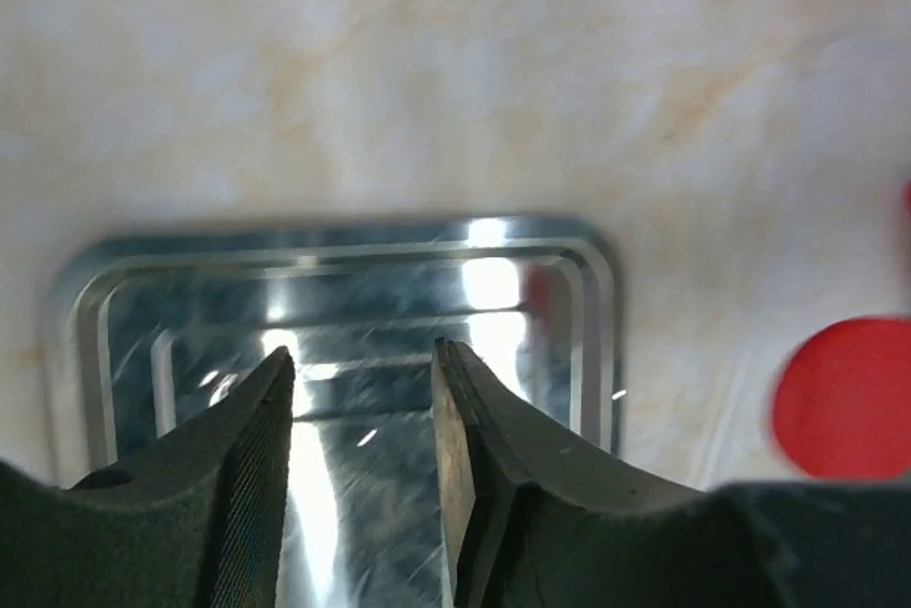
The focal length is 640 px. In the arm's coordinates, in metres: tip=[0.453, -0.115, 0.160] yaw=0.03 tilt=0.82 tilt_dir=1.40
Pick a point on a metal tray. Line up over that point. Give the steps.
Metal tray: pixel (172, 305)
Spot straight below the gripper: (307, 298)
Offset right in the picture ≈ -0.058 m
Offset up in the picture ≈ -0.002 m
Picture right, in the arm's axes = (cos(yaw), sin(yaw)) = (cos(0.03), sin(0.03)) = (1.000, 0.030)
Picture up, in the arm's axes = (-sin(yaw), cos(yaw)) = (-0.030, 1.000)
Move = offset right × picture right + offset up × picture up = -0.058 × (1.000, 0.030) + (-0.002) × (-0.030, 1.000) = (-0.058, -0.004) m
Target = tip + move = (0.453, -0.115) + (-0.058, -0.004) = (0.395, -0.119) m
Distance to move = √((-0.058)² + (-0.004)²) = 0.058 m
Lined up before moving (within 0.02 m)? 0.058 ≥ 0.02, so no
